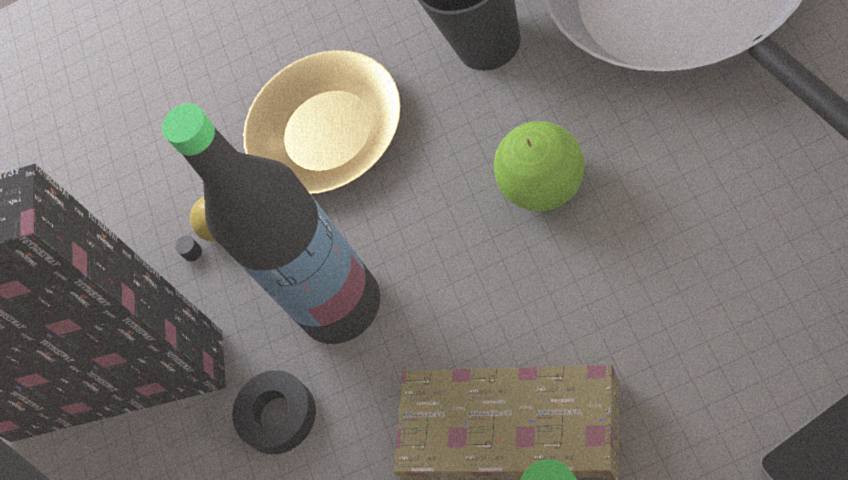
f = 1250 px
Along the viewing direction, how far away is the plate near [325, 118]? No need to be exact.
1170 millimeters
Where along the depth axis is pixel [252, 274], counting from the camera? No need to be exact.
956 millimeters
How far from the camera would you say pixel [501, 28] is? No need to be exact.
1093 millimeters
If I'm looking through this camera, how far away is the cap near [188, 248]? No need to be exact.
1133 millimeters
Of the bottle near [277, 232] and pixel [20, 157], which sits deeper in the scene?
Pixel [20, 157]
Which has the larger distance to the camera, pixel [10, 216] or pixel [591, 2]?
Pixel [591, 2]
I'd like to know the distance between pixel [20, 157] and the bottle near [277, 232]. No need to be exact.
476 millimeters
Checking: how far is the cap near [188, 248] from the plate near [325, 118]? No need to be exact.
175 millimeters
